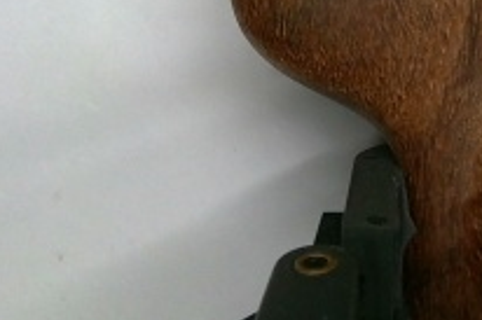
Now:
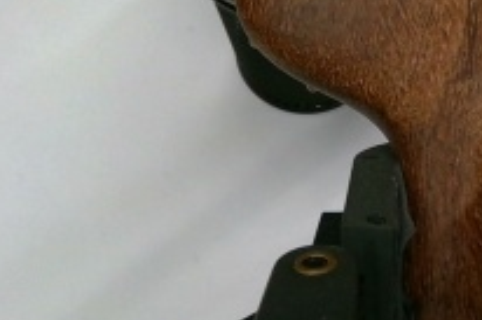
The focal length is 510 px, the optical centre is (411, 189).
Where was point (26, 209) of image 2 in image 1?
out of view
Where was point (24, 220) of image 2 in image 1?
out of view
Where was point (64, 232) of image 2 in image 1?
out of view
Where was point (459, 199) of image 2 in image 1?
moved
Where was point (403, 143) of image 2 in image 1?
on the gripper
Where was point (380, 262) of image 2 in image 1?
on the gripper
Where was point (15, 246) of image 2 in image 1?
out of view
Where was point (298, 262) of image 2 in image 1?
on the gripper
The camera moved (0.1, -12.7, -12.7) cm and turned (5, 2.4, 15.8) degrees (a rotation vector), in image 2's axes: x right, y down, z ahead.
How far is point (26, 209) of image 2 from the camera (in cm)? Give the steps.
In image 1: out of view, so can't triangulate
Depth: about 26.3 cm
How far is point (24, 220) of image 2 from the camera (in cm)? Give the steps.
In image 1: out of view, so can't triangulate
Depth: about 26.2 cm
